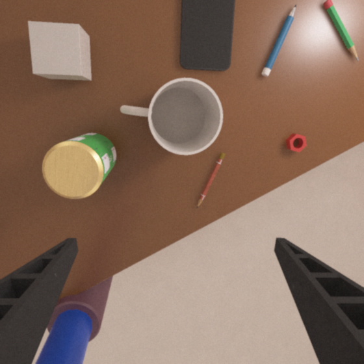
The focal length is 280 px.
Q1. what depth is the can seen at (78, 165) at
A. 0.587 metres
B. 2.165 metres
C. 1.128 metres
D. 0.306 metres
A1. D.

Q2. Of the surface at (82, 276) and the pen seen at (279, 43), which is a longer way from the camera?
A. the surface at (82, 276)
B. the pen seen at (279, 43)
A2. A.

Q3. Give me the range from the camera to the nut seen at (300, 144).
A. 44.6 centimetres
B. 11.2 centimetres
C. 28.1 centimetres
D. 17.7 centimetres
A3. A.

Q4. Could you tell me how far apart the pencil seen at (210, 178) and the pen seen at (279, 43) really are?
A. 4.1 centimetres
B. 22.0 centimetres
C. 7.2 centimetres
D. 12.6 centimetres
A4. B.

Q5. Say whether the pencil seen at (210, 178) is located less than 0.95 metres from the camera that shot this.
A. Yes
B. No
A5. A.

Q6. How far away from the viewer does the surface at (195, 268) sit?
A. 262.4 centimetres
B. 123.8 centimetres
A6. B.

